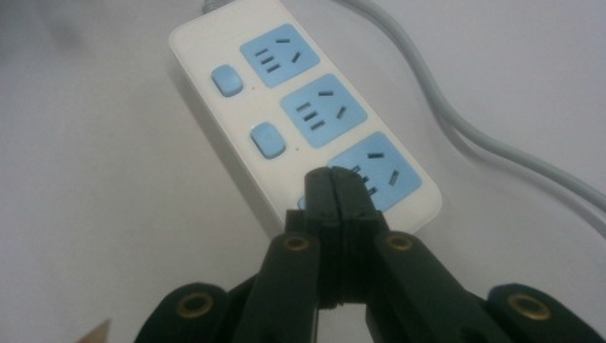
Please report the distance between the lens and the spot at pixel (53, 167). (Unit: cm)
17.5 centimetres
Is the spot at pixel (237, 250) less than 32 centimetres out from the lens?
yes
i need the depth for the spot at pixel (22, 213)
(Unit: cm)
16.5 centimetres
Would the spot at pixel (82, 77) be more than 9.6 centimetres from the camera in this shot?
yes
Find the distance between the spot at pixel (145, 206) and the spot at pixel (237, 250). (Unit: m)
0.057 metres
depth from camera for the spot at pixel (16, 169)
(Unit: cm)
17.4 centimetres
